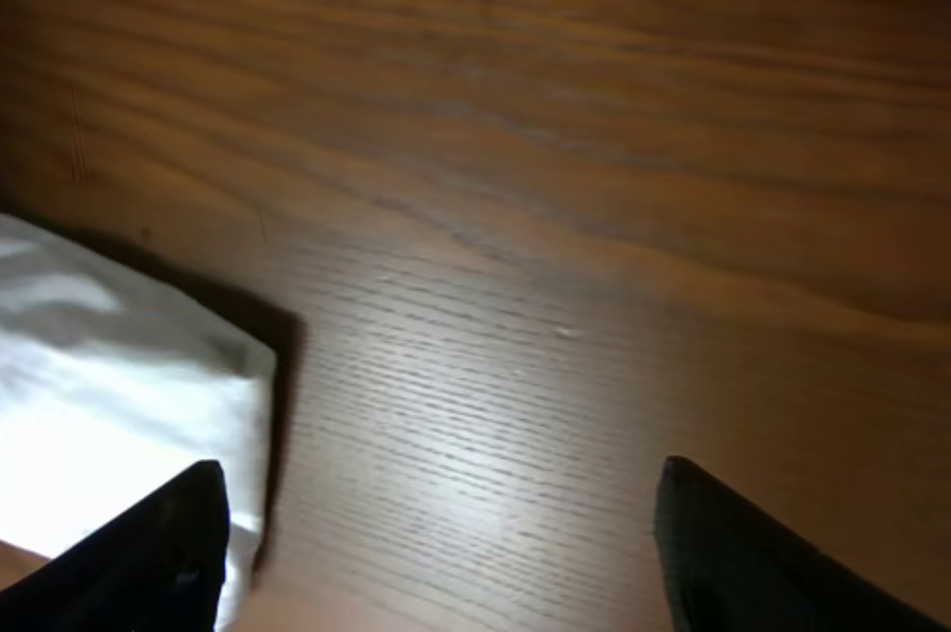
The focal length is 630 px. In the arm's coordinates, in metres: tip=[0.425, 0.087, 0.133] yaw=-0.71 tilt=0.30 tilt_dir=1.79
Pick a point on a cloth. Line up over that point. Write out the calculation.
Cloth: at (37, 380)
Going straight down, the gripper lands at: (536, 283)
Offset right in the image ≈ -0.205 m
Offset up in the image ≈ -0.050 m
Image right, in the arm's axes = (cos(yaw), sin(yaw)) = (cos(-0.71), sin(-0.71)) = (0.758, -0.652)
Image up, in the arm's axes = (-sin(yaw), cos(yaw)) = (0.652, 0.758)
Move = offset right * image right + offset up * image up = -0.205 * (0.758, -0.652) + (-0.050) * (0.652, 0.758) = (-0.188, 0.096) m
Goal = tip + move = (0.425, 0.087) + (-0.188, 0.096) = (0.237, 0.183) m
Distance to move = sqrt((-0.188)^2 + 0.096^2) = 0.211 m
Lined up to begin with (within 0.02 m)? 0.211 >= 0.02, so no
